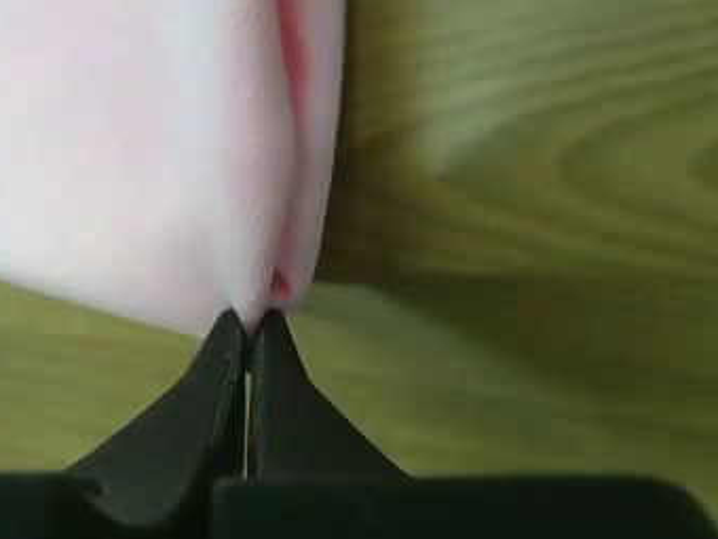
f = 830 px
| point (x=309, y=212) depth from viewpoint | 0.143 m. |
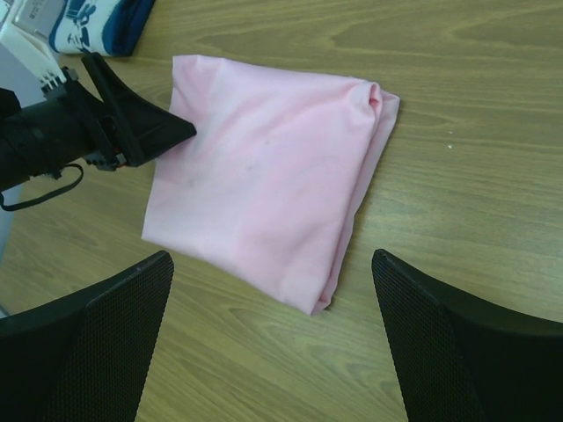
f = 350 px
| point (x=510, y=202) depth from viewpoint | 0.236 m. |
